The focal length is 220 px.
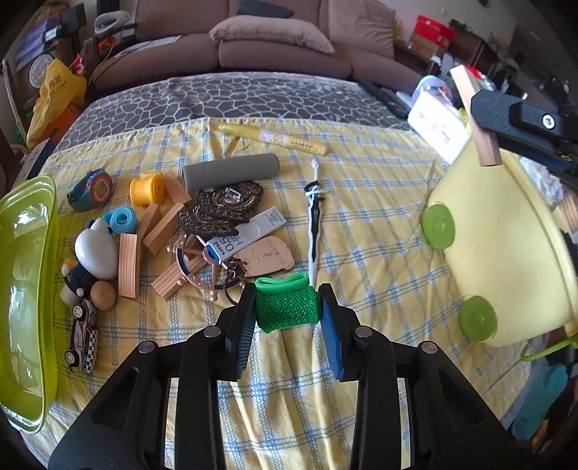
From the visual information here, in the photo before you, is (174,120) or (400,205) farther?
(174,120)

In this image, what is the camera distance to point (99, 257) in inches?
4.99

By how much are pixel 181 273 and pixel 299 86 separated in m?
0.455

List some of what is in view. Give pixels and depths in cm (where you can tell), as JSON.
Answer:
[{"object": "toy car", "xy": [81, 334]}, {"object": "toy sword", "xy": [314, 221], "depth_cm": 21.7}, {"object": "grey cylinder", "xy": [231, 172], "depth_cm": 20.8}, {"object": "yellow checked cloth", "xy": [361, 203], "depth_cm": 24.8}, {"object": "yellow tube", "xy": [274, 139], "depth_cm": 26.8}, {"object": "green mesh roll", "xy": [287, 313]}]

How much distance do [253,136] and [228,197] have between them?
11.3 cm

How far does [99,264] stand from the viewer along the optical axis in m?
0.127

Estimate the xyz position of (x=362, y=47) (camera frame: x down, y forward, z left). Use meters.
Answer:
(-1.230, 1.038, -0.499)

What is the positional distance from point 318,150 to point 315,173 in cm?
4.6

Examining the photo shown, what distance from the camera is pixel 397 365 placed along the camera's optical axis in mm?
63

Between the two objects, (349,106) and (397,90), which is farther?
(397,90)

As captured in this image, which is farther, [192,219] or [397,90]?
[397,90]

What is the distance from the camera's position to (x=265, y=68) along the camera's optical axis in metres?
0.772

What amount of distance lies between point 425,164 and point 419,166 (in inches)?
0.89

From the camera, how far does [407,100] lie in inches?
20.34

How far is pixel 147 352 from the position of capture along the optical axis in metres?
0.060

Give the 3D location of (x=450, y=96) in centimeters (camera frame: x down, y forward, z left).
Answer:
(-41.8, 44.8, -49.9)

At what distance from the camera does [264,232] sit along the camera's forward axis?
0.192 m

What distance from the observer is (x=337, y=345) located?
0.236ft
